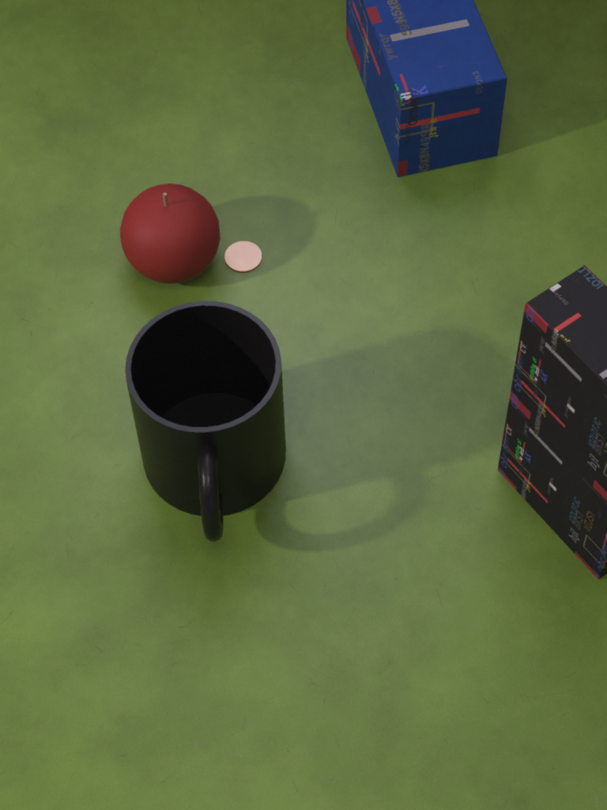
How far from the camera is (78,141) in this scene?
1087 mm

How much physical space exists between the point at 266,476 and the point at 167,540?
6.6cm

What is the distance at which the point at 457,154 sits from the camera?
1062 mm

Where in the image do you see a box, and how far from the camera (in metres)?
(428, 80), 1.011 metres

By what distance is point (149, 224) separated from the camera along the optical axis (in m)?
0.984

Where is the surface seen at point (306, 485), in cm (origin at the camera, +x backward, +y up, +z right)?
(-95.1, -4.6, 0.2)

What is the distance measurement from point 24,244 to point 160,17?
0.680 ft

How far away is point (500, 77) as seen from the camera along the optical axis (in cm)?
101.1

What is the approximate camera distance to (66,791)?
0.859m

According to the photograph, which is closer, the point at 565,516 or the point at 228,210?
the point at 565,516

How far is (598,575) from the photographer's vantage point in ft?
2.993

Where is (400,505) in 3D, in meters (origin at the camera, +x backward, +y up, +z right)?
(-0.943, -0.057, 0.055)

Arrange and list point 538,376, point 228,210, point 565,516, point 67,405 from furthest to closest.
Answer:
point 228,210 → point 67,405 → point 565,516 → point 538,376

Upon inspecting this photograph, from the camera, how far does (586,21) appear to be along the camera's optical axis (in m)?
1.135

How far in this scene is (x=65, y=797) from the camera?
858 millimetres

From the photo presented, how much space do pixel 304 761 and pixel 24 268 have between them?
362 mm

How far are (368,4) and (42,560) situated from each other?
1.322 feet

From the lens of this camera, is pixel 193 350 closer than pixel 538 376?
No
